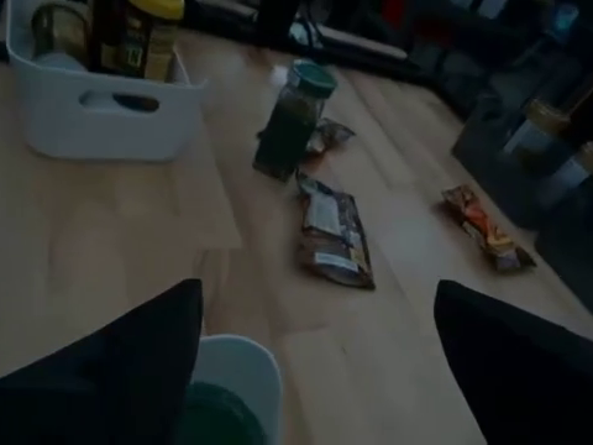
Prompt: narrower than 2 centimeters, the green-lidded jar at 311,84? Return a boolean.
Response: False

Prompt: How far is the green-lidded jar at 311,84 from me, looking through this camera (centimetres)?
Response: 34.4 centimeters

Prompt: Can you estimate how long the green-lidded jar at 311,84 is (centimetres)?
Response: 11.2 centimeters

